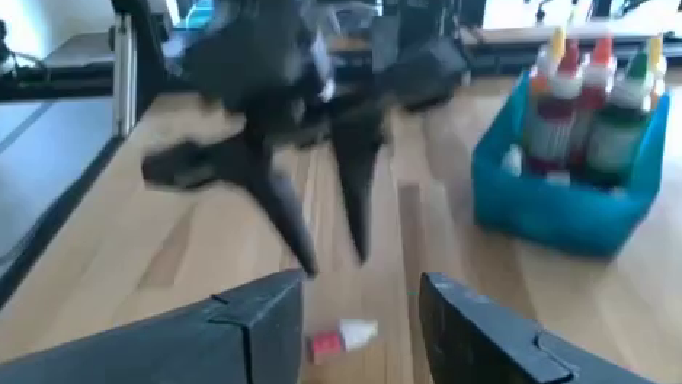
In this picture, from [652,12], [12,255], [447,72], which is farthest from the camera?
[652,12]

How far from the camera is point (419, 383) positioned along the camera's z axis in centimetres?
29.1

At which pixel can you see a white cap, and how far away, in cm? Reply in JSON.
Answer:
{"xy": [364, 333], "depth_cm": 32.2}

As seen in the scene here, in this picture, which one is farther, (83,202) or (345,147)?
(83,202)

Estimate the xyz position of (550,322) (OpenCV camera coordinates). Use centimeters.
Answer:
(14.2, 8.9, 32.2)

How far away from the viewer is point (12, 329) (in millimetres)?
342

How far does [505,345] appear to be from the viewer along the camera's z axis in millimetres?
69

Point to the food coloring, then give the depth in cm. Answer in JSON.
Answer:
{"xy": [594, 99], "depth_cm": 40.4}

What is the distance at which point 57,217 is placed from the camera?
0.444 metres

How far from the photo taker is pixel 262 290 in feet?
0.298

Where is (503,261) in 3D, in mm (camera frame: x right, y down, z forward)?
(126, 54, 369)

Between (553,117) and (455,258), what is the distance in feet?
0.498

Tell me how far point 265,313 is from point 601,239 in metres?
0.338

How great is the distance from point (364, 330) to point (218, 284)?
0.123 m

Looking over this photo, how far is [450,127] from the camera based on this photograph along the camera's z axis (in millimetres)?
529

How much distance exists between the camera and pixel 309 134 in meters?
0.267

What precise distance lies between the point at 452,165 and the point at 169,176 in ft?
0.967

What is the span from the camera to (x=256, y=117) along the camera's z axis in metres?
0.258

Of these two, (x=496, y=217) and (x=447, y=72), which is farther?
(x=496, y=217)
